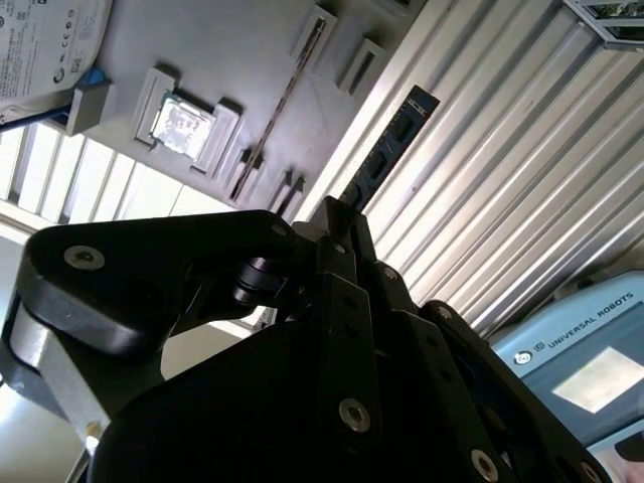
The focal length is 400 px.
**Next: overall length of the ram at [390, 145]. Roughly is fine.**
48mm.

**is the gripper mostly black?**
yes, the gripper is mostly black.

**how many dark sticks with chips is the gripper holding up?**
the gripper is holding one dark stick.

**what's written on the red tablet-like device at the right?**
the device at the right is actually light blue, and it says universal robots.

